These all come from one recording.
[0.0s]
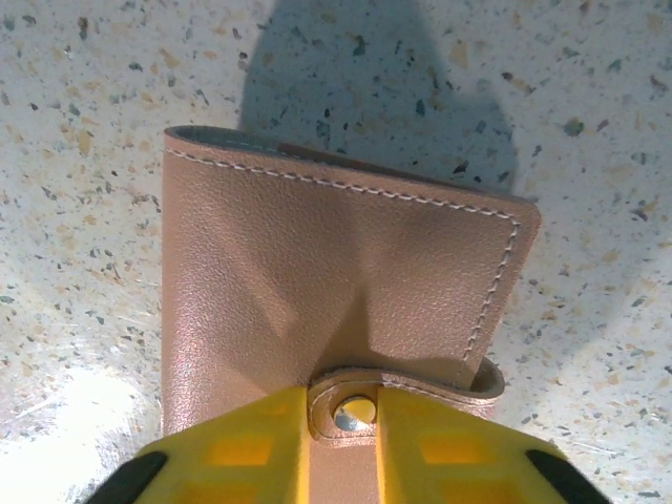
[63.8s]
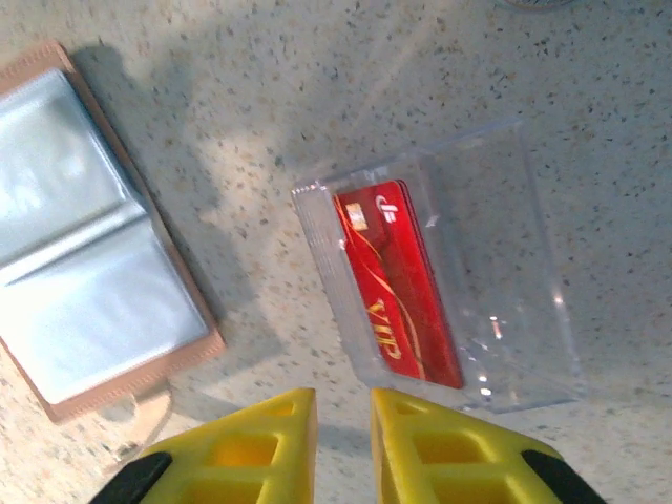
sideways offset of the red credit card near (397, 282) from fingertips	Right 22 millimetres.
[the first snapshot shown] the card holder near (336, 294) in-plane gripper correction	Left 2 millimetres, up 30 millimetres.
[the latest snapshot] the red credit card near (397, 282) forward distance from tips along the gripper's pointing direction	72 millimetres.
